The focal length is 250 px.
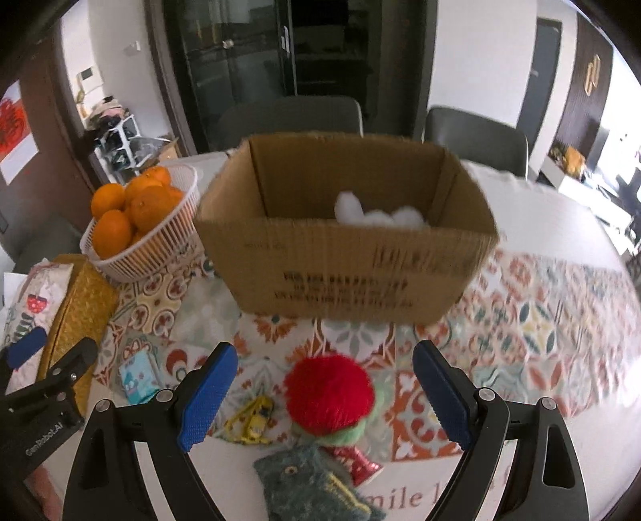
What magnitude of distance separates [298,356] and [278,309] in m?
0.056

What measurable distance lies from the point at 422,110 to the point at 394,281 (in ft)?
4.304

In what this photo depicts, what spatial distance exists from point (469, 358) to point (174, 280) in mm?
410

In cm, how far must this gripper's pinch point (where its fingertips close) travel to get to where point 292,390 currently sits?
8.0

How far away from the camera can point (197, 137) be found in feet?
4.468

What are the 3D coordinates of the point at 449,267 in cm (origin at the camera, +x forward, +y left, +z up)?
(17.0, -9.5, 0.7)

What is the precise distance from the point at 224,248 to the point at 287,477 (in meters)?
0.204

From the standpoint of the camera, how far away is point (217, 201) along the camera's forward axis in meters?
0.196

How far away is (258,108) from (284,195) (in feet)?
1.239

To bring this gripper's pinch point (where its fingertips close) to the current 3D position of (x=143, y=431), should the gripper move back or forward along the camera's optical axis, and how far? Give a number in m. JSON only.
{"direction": "back", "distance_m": 0.076}

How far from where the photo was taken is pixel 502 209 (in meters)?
0.395

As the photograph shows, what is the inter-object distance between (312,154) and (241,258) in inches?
5.83

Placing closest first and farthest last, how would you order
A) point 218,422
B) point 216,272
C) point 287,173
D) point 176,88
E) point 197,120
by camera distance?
point 218,422, point 287,173, point 216,272, point 176,88, point 197,120

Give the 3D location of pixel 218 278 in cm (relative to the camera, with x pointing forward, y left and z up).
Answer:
(31.8, 14.6, -0.3)

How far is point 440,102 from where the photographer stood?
3.184 ft

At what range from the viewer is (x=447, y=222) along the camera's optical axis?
24.3 centimetres

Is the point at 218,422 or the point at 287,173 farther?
the point at 287,173

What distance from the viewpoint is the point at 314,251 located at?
0.570 feet

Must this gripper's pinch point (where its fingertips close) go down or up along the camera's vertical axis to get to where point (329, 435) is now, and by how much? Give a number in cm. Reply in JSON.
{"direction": "down", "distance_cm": 8.9}

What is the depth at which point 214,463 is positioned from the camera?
18.3 cm

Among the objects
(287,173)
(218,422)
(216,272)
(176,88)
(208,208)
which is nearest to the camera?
(208,208)

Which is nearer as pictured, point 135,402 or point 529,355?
point 135,402

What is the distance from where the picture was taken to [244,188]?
0.253 metres

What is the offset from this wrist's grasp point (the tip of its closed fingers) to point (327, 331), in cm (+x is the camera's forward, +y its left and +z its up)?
(14.2, -0.3, -2.5)

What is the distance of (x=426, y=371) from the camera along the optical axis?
0.094 meters

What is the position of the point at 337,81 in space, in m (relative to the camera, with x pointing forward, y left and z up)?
(1.171, -0.084, 1.201)

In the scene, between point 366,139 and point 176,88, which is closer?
point 366,139
